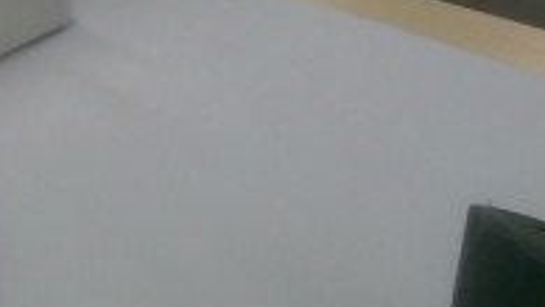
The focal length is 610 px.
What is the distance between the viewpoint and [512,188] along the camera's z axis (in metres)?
0.32

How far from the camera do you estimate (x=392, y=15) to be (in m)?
0.49

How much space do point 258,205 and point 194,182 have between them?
3.6 cm

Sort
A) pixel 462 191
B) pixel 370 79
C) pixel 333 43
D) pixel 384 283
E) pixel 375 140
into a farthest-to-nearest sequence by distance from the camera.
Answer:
pixel 333 43 > pixel 370 79 > pixel 375 140 > pixel 462 191 > pixel 384 283

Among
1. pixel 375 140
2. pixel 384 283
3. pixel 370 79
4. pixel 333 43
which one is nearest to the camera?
pixel 384 283

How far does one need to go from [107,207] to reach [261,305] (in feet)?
0.31

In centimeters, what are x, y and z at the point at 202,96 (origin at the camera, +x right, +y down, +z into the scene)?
(-4.3, -3.4, 36.8)

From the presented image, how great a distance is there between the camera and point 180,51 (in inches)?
16.06

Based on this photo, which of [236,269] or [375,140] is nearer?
[236,269]

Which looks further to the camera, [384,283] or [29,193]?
[29,193]

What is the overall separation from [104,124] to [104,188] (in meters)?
0.06

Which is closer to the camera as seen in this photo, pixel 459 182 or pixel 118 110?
pixel 459 182

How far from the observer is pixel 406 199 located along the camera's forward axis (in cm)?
30.7

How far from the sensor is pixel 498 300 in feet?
0.30

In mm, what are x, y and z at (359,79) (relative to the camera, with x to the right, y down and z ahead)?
(51, -44, 388)

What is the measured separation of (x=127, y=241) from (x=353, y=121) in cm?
14.8

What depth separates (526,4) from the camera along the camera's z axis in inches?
77.42

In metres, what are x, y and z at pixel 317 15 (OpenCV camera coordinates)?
(0.029, -0.098, 0.450)

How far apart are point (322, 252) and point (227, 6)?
242 mm

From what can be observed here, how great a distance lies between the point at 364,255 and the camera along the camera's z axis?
0.28m

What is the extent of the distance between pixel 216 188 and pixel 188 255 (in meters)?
0.05

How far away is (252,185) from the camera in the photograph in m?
0.31

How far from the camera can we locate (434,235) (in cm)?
28.9
